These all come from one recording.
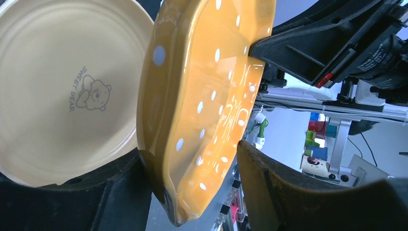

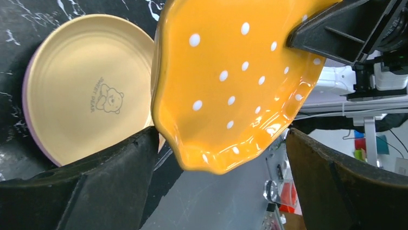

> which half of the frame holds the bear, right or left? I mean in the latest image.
Left
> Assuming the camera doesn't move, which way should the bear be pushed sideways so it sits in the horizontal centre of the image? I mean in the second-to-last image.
Right
